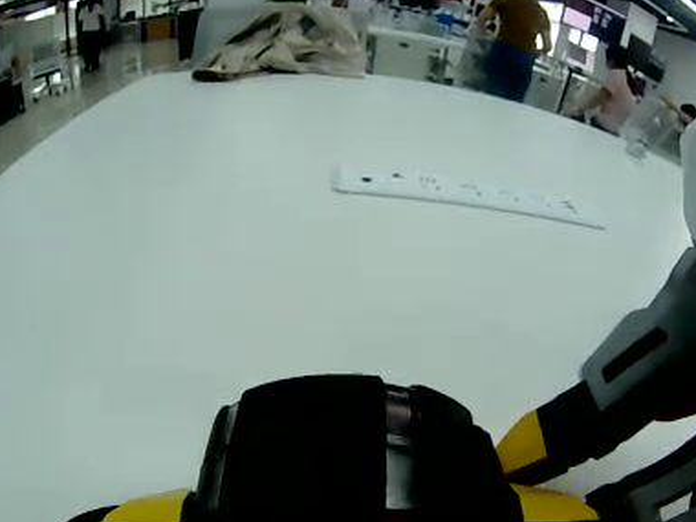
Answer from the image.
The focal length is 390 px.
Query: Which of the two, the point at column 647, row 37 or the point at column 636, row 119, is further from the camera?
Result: the point at column 647, row 37
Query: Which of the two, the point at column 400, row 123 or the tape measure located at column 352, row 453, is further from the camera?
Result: the point at column 400, row 123
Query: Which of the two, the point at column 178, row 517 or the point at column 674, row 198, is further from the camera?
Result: the point at column 674, row 198
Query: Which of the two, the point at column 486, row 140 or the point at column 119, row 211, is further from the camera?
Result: the point at column 486, row 140
